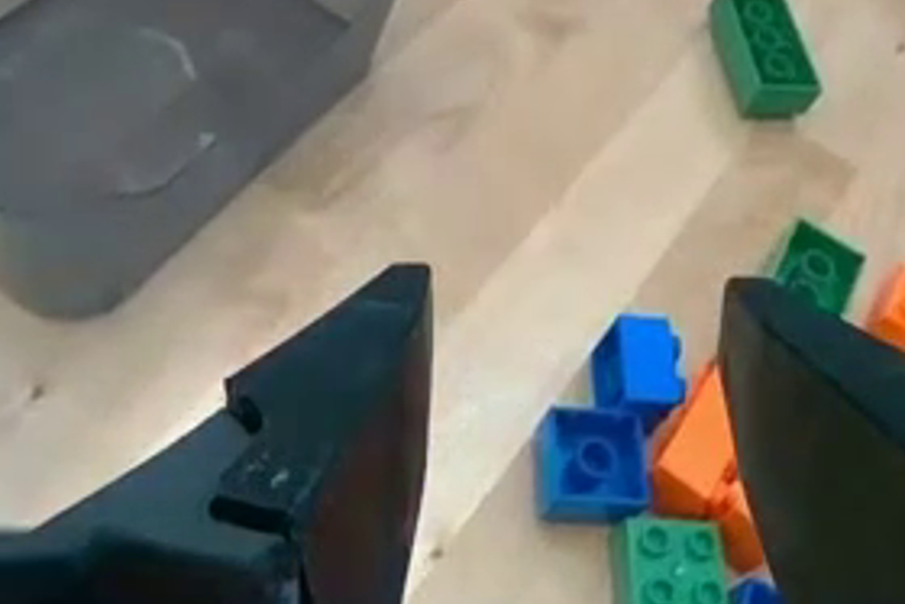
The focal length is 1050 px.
Operator: If this image were split down the middle into two tiles, which tile would hold the part of the bin located at 72,17, right or left?
Robot: Left.
Operator: Which side of the image centre has room free of the blue brick located at 589,437, left or right?
Robot: Left.
